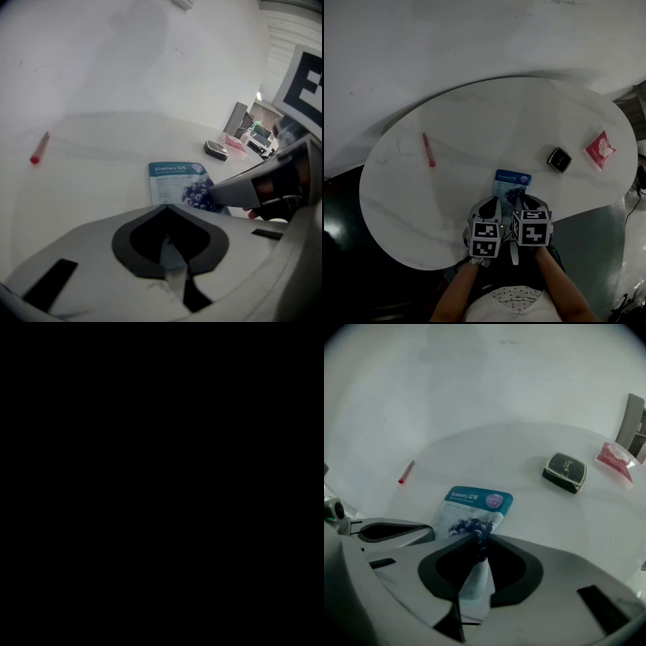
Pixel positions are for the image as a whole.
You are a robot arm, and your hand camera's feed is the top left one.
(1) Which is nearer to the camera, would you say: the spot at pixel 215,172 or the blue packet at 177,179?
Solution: the blue packet at 177,179
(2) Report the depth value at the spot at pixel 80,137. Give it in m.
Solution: 0.170 metres
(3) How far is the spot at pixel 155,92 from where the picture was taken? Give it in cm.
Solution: 37.4 centimetres
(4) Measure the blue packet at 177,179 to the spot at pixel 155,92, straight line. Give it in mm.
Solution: 406 millimetres
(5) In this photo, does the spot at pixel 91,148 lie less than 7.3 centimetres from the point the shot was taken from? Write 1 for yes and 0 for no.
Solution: 0
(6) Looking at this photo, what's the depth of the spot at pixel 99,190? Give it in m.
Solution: 0.107 metres
